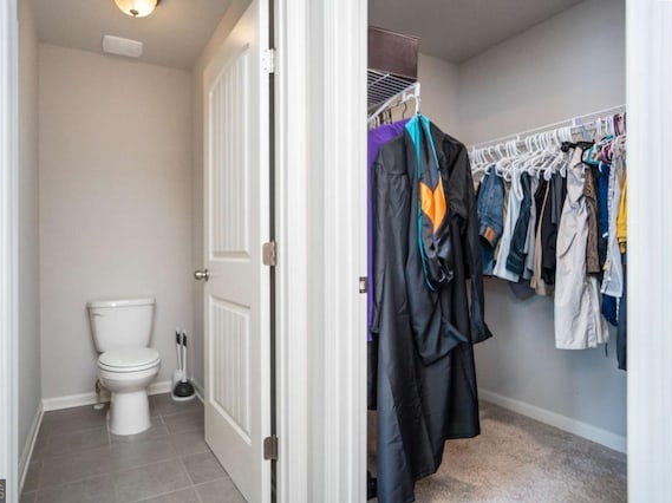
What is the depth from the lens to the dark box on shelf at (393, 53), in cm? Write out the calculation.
Edge pixels: (369, 26), (415, 79)
Real span parallel to the image plane ≈ 29.4 cm
Apparent span = √((415 - 369)² + (79 - 26)²) = 70 px
Focal length ≈ 390 px
Depth = focal length · real span / apparent span = 390 · 29.4 / 70 = 163.8 cm
